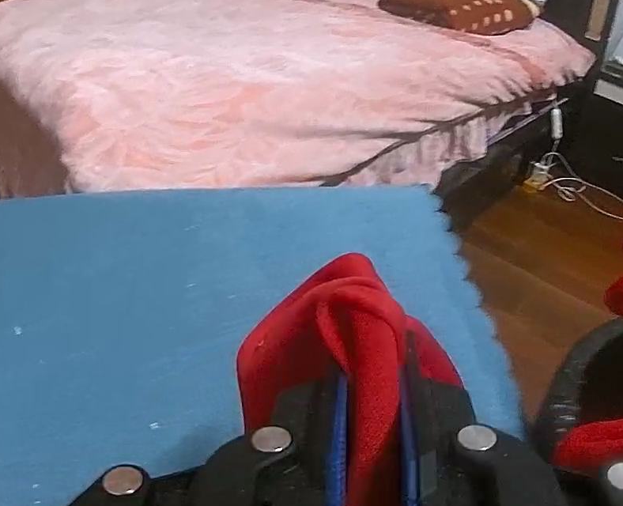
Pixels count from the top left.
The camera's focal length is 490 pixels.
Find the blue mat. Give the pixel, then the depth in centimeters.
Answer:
54,314, 36.0 centimetres
